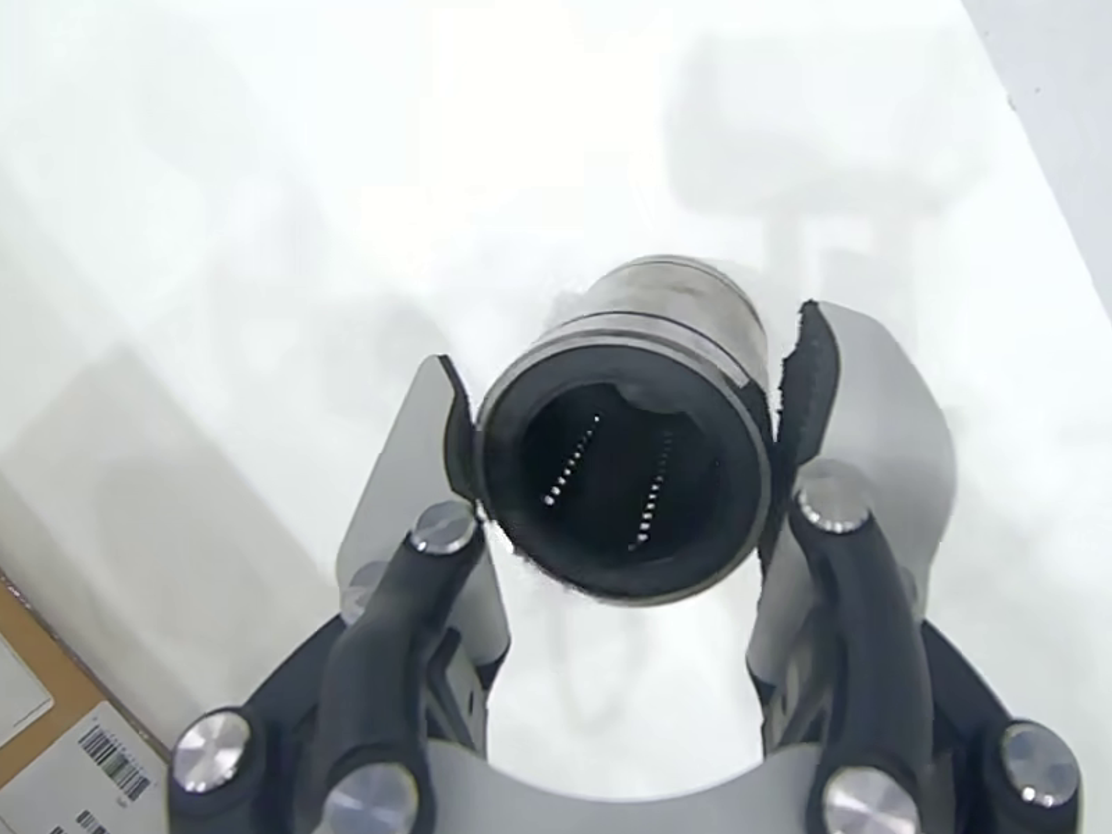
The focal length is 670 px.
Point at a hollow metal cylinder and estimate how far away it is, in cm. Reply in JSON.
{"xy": [626, 439], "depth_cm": 12.0}
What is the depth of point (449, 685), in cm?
7.8
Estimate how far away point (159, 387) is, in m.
0.20
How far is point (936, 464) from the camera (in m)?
0.09
